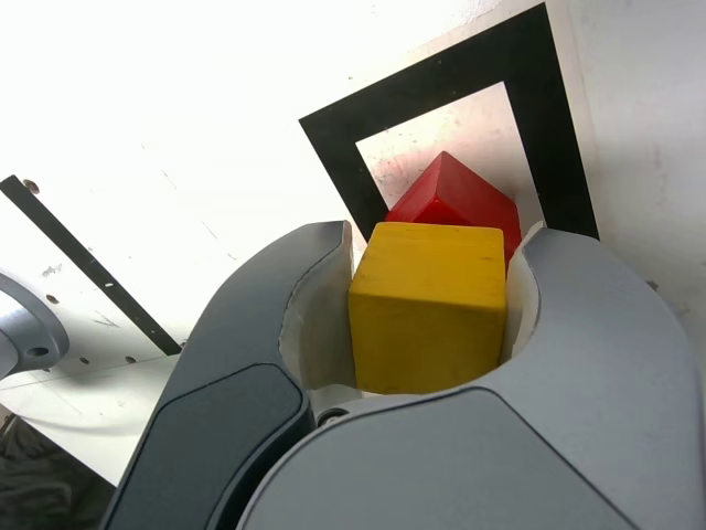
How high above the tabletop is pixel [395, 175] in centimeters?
Its height is 0.0 cm.

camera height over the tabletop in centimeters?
It's 16.8 cm up.

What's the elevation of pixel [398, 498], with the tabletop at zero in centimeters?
It's 14.6 cm up.

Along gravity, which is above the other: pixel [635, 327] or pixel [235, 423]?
Pixel [235, 423] is higher.

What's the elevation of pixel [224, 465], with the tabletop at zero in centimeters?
It's 14.4 cm up.

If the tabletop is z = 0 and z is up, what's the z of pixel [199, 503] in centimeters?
Its height is 14.9 cm.

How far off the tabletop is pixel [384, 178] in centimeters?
It's 0.0 cm up.

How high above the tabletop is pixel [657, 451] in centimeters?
It's 13.4 cm up.

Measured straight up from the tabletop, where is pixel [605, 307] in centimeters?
It's 10.8 cm up.

